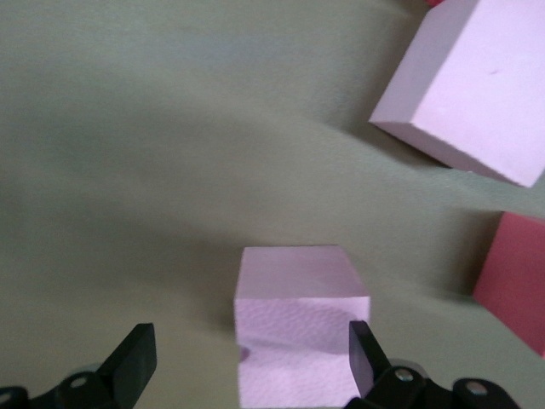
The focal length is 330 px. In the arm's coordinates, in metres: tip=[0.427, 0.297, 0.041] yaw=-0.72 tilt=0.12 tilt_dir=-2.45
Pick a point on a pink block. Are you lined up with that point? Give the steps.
Pink block: at (293, 314)
Spot straight below the gripper: (252, 325)
Gap right in the image ~ 0.019 m
Gap up in the image ~ 0.019 m
Image right, in the arm's axes = (cos(yaw), sin(yaw)) = (cos(-0.72), sin(-0.72)) = (0.752, -0.659)
Image up, in the arm's axes = (-sin(yaw), cos(yaw)) = (0.659, 0.752)
Move = gap right * image right + gap up * image up = 0.019 * (0.752, -0.659) + 0.019 * (0.659, 0.752) = (0.027, 0.002) m
Goal = tip + move = (0.427, 0.297) + (0.027, 0.002) = (0.454, 0.299) m
Length of the move = sqrt(0.027**2 + 0.002**2) = 0.027 m
Lined up (within 0.02 m)? 0.027 >= 0.02, so no
